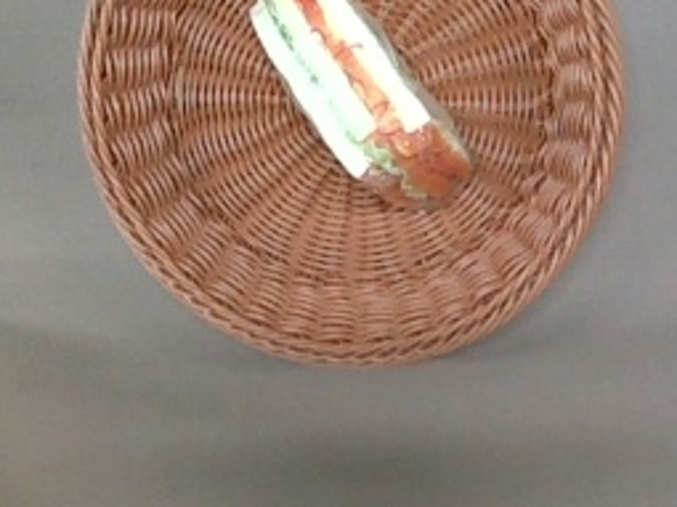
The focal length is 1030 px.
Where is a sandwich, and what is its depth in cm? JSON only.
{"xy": [391, 139], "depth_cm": 48.4}
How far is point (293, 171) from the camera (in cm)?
60.2
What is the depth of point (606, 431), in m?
0.651
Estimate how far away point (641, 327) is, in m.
0.634
